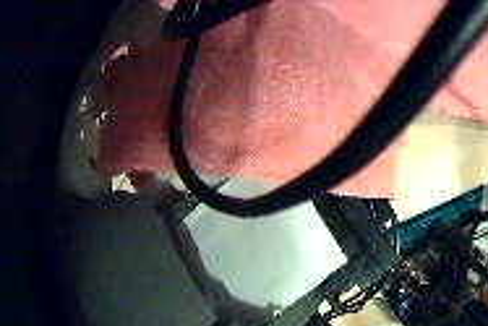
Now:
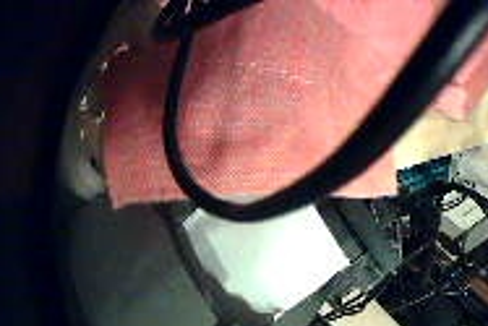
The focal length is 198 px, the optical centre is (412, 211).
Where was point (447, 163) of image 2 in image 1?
[481, 191]
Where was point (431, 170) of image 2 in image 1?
[465, 199]
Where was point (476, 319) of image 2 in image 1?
out of view
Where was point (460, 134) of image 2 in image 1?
out of view
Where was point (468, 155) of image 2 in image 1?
out of view
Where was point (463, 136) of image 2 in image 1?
out of view
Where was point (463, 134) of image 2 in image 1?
out of view
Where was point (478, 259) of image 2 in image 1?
out of view
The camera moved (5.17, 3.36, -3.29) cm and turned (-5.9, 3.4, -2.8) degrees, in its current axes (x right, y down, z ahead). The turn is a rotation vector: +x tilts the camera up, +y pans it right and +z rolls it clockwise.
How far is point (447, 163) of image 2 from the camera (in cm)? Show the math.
In image 1: (481, 191)
Lens distortion: small
Without the rotation = (481, 191) rotated by (5.9, -3.4, 2.8) degrees = (470, 174)
Disparity in x = 470 - 447 = 23 px
Pixels from centre = 470 - 412 = 58 px
Depth = (focal length · move right - pixels from centre · move ahead) / disparity = (198 · 5.17 - 58 · (-3.29)) / 23 = (1023.66 - (-190.82)) / 23 = 1214.48 / 23 = 52.8 cm
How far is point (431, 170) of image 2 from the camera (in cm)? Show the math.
In image 1: (465, 199)
Lens distortion: small
Without the rotation = (465, 199) rotated by (5.9, -3.4, 2.8) degrees = (454, 181)
Disparity in x = 454 - 431 = 23 px
Pixels from centre = 454 - 412 = 42 px
Depth = (focal length · move right - pixels from centre · move ahead) / disparity = (198 · 5.17 - 42 · (-3.29)) / 23 = (1023.66 - (-138.18)) / 23 = 1161.84 / 23 = 50.5 cm
